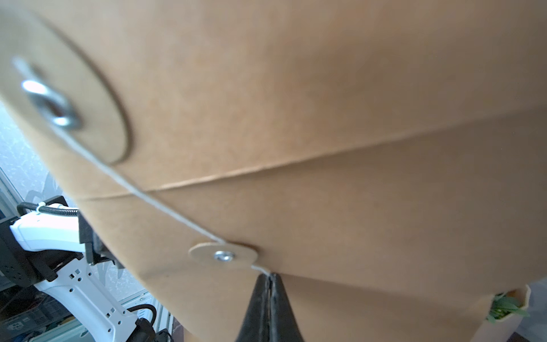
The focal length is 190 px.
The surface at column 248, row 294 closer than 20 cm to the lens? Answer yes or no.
Yes.
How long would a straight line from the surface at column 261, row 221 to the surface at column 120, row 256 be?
Roughly 7.2 cm.
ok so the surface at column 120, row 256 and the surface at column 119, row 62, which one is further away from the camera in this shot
The surface at column 120, row 256.
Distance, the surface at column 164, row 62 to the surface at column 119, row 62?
Roughly 1.1 cm.
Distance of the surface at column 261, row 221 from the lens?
Roughly 7.6 cm.
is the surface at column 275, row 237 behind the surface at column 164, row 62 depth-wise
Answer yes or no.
Yes.
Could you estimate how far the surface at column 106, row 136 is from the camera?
Roughly 5.2 cm.
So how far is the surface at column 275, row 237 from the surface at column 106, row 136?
Roughly 6.5 cm.
